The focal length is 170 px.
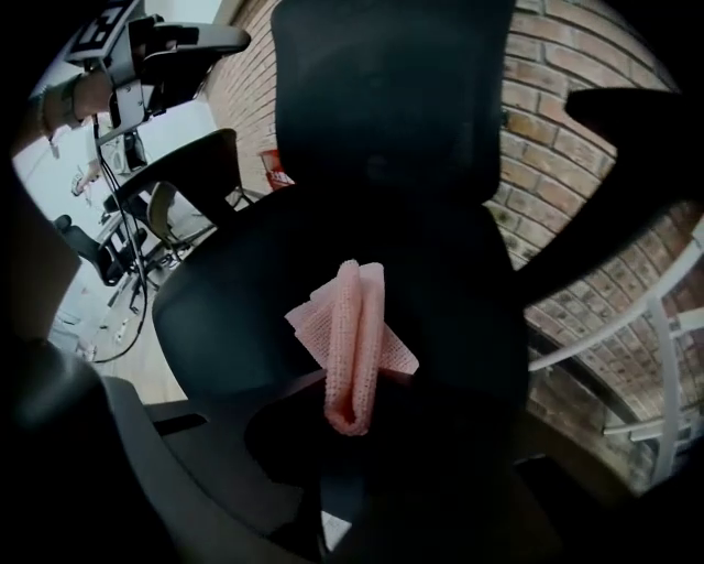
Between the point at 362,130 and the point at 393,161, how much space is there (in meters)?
0.079

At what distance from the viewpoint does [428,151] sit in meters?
0.228

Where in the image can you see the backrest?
[385, 100]

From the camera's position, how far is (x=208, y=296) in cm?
17.5

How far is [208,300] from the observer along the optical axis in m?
0.172

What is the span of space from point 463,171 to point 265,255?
346mm

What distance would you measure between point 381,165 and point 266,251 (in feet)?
0.839

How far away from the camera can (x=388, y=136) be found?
0.233m

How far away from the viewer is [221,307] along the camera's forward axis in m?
0.167

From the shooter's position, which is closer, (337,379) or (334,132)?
(337,379)

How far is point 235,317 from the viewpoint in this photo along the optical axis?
0.527ft

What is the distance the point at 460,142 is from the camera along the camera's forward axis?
0.192 meters

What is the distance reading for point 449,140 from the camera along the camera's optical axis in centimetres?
19.9

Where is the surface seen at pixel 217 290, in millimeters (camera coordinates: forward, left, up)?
(181, 178, -8)

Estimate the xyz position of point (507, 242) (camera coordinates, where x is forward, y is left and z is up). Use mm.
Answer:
(347, -413, 110)

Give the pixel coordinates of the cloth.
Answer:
(354,332)

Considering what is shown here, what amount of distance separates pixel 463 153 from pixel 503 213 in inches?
8.93

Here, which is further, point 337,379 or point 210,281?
point 210,281

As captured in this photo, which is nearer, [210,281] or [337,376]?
[337,376]
